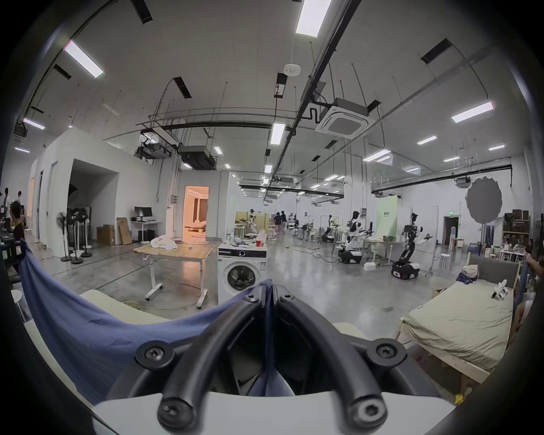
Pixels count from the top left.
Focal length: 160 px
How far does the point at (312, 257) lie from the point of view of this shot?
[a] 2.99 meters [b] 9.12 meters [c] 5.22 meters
c
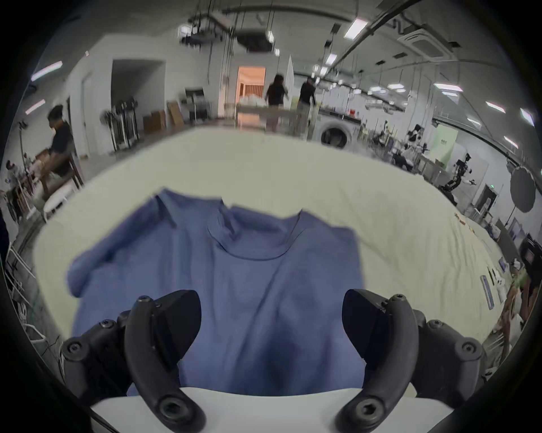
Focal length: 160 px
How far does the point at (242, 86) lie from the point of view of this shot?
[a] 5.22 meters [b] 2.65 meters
a
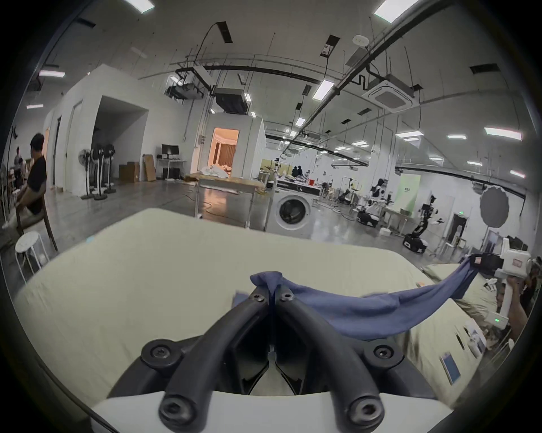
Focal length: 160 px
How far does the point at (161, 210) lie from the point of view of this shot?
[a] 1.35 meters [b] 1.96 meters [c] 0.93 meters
c
